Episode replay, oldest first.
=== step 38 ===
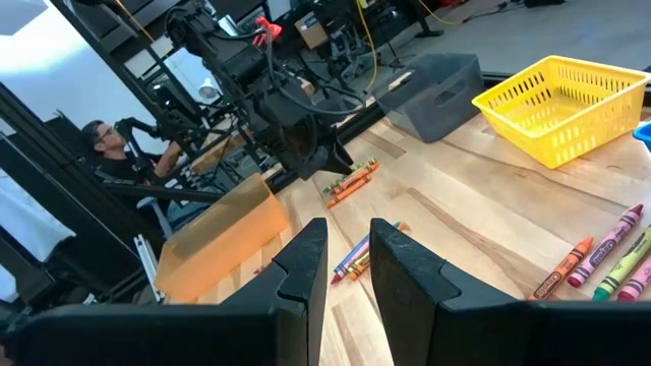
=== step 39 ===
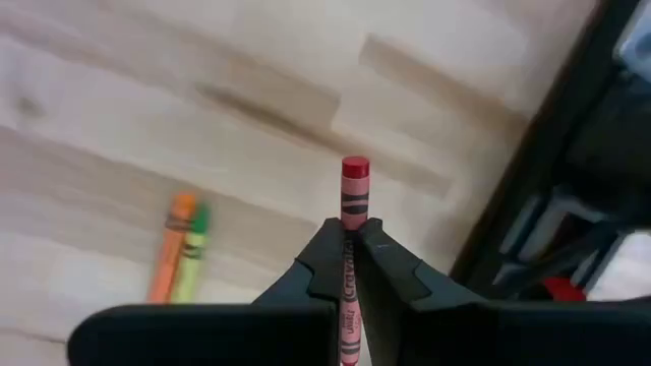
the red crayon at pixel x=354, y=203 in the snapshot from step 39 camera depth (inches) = 3.9
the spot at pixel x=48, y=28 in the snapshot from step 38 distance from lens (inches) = 99.0
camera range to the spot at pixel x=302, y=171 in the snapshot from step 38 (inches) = 20.6
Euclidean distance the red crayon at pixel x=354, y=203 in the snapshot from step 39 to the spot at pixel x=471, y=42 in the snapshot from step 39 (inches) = 4.0
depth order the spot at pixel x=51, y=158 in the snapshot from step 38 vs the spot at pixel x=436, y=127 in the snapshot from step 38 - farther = spot at pixel x=51, y=158 in the snapshot from step 38
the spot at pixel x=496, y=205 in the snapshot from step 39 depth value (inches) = 6.7
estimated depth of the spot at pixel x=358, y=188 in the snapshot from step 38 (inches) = 22.0
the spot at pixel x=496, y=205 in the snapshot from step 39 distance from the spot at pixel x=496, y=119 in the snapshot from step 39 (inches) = 1.8
